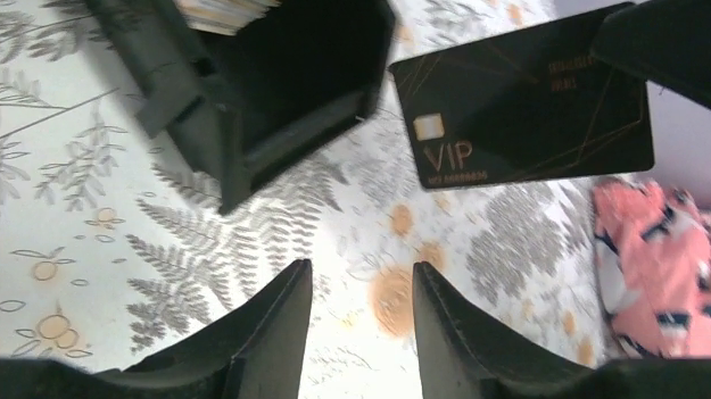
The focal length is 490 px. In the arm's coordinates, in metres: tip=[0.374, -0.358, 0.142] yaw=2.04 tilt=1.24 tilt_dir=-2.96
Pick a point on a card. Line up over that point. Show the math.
Card: pixel (526, 114)
Going straight down, the gripper lands at: (201, 294)
Offset right in the picture ≈ 0.037 m
Offset up in the picture ≈ 0.049 m
Picture right, in the arm's axes = (cos(yaw), sin(yaw)) = (cos(2.04), sin(2.04)) = (-0.452, 0.892)
Picture up, in the arm's axes = (-sin(yaw), cos(yaw)) = (-0.892, -0.452)
Move = offset right * picture right + offset up * picture up = 0.037 * (-0.452, 0.892) + 0.049 * (-0.892, -0.452) = (-0.060, 0.011) m
New position = tip + move = (0.374, -0.358) + (-0.060, 0.011) = (0.314, -0.347) m
Distance to move = sqrt((-0.060)^2 + 0.011^2) = 0.061 m
Lined up before the move (within 0.02 m)? 0.061 >= 0.02, so no
